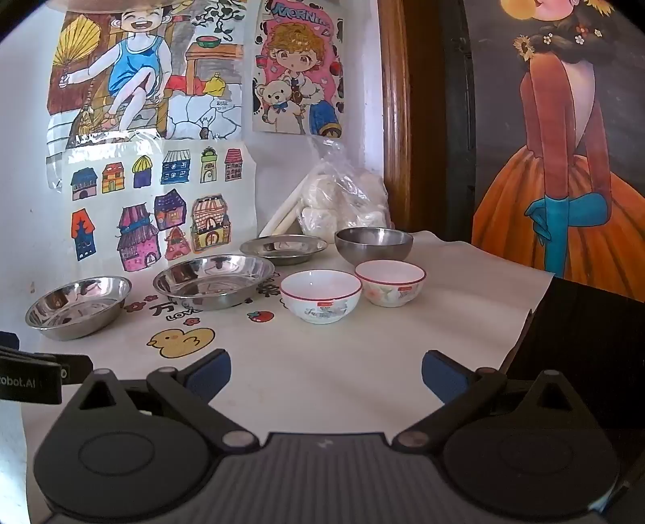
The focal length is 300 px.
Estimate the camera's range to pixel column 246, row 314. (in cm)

33.7cm

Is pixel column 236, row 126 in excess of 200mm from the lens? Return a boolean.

true

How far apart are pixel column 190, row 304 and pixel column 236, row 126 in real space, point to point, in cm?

37.4cm

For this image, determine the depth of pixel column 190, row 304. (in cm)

33.4cm

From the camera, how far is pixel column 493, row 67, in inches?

24.0in

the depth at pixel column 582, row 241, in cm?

59.2cm

